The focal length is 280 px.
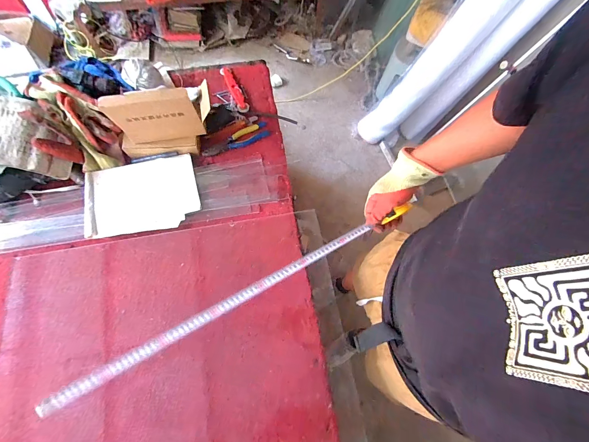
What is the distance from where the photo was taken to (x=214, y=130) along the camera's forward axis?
0.777 meters

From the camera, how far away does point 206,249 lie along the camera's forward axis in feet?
2.202

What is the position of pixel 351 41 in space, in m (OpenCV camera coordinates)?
(0.426, -1.329, 2.050)

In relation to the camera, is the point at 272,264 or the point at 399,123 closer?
the point at 272,264

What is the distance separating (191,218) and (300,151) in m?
1.152

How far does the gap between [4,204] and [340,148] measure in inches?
60.56

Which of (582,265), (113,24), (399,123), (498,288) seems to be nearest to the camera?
(582,265)

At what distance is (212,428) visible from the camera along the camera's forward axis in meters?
0.556

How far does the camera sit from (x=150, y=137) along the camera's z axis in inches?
27.63

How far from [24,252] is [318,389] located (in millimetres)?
754

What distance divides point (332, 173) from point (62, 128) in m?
1.292

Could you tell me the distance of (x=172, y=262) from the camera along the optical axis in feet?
2.157

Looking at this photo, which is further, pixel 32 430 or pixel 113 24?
pixel 113 24

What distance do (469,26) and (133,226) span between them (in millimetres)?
1717

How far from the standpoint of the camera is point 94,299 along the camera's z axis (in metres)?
0.634

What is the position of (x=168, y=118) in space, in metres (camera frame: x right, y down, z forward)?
(-0.299, -0.242, 0.654)

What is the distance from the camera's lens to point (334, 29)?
7.060ft

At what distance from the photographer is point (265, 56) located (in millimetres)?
2117

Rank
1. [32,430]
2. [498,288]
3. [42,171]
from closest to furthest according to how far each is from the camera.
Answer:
[498,288] < [32,430] < [42,171]

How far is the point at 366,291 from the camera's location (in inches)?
27.91

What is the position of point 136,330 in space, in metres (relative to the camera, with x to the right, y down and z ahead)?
(-0.341, 0.237, 0.596)

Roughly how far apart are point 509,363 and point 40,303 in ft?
2.823

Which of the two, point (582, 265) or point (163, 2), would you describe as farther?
point (163, 2)
